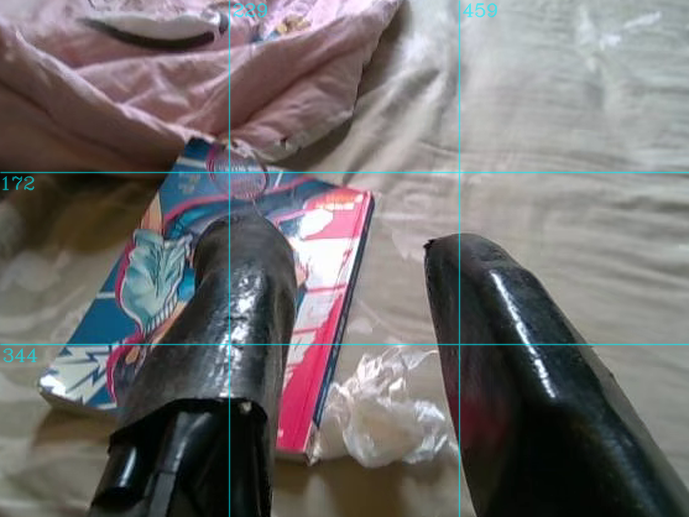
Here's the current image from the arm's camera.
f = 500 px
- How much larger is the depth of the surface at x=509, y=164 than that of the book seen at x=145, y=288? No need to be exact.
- about 13 centimetres
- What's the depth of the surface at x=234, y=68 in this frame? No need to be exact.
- about 42 centimetres
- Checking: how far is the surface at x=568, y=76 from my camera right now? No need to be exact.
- about 55 centimetres
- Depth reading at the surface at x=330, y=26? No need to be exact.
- about 46 centimetres
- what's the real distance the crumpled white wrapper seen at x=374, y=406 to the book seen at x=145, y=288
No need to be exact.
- about 16 centimetres
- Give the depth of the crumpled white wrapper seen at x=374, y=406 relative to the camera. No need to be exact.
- about 27 centimetres
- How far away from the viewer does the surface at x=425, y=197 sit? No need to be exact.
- about 41 centimetres
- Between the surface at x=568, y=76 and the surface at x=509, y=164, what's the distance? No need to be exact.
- about 20 centimetres
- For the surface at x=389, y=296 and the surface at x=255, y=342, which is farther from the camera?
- the surface at x=389, y=296
